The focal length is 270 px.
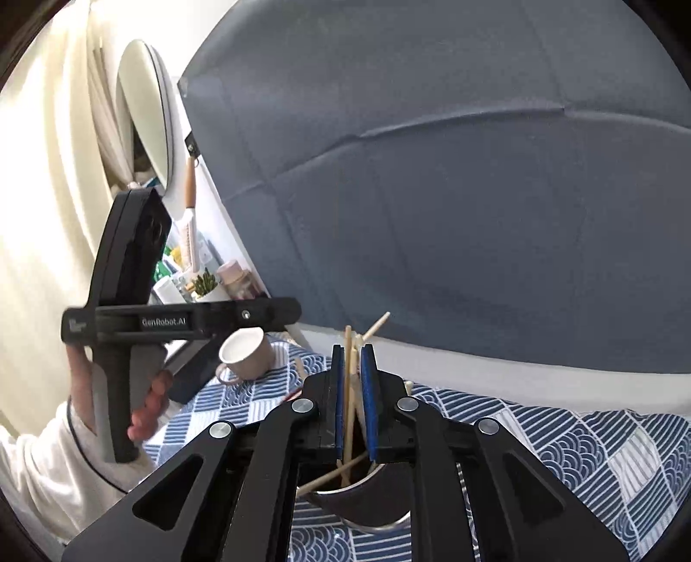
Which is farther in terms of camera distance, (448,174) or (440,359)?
(440,359)

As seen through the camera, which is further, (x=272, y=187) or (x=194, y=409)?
(x=194, y=409)

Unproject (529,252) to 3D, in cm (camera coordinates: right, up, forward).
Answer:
(18.5, 3.5, 21.8)

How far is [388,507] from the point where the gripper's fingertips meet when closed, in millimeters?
151

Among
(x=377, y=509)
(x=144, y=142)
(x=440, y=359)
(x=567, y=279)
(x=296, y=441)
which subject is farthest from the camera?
(x=144, y=142)

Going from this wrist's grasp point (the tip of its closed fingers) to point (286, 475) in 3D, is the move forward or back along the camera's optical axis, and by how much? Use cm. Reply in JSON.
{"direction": "back", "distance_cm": 7.8}

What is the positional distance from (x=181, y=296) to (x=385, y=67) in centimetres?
64.8

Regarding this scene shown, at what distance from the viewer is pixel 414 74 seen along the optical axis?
0.590 ft

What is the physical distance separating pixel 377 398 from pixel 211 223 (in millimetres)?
650

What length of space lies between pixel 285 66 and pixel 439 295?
1.161 feet

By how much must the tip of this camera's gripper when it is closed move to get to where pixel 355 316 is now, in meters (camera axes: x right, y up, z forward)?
(0.017, -0.013, 0.328)

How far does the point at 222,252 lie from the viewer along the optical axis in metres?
0.651

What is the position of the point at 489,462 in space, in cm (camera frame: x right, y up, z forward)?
(3.7, -4.4, 4.9)

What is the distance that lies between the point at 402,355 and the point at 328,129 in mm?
362

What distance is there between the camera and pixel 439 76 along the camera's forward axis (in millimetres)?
169

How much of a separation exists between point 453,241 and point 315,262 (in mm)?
236

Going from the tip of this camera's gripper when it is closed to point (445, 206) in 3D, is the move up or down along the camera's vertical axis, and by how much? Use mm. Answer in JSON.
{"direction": "up", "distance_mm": 119}

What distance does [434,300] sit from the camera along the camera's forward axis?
0.332 meters

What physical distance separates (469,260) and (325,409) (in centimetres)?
24.7

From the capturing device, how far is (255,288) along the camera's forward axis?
2.000ft

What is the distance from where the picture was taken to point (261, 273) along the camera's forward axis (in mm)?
582

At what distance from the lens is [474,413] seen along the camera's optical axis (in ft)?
0.918

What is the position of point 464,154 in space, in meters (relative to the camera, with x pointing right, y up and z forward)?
(0.110, 0.122, 0.204)

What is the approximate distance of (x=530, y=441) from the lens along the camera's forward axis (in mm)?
212

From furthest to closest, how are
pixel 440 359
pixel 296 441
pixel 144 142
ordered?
1. pixel 144 142
2. pixel 440 359
3. pixel 296 441

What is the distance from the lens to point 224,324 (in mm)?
138

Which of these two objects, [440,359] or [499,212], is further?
[440,359]
